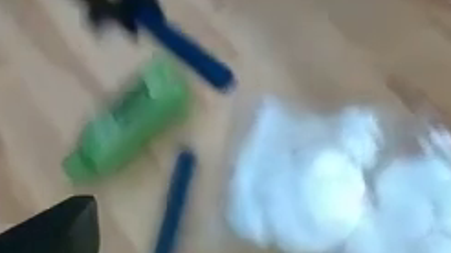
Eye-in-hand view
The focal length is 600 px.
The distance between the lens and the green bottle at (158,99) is 377 millimeters.
